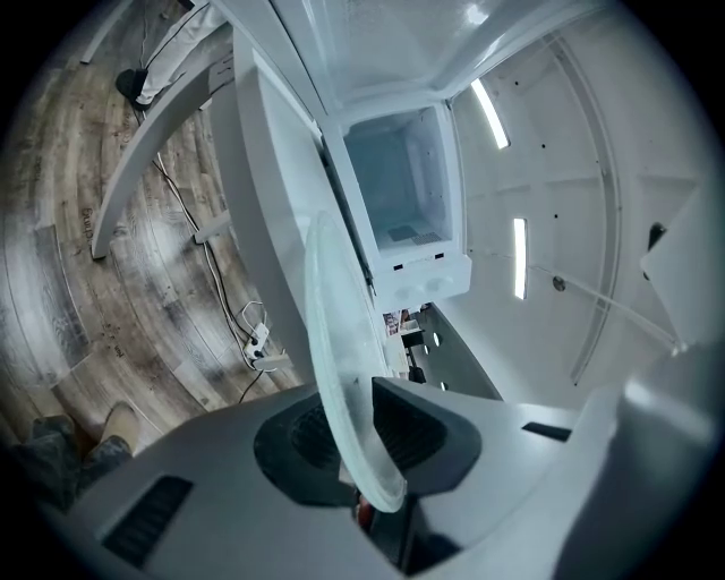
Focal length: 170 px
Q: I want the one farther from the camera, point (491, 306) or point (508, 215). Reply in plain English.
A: Point (491, 306) is farther.
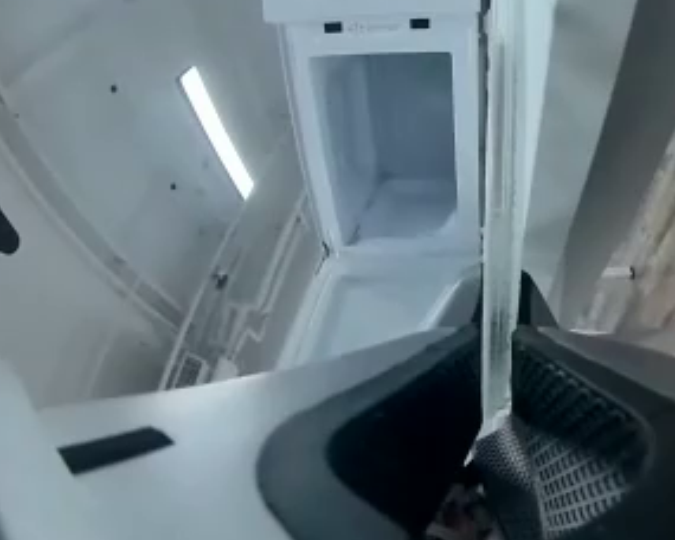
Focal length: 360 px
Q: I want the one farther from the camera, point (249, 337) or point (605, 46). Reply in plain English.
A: Point (249, 337) is farther.
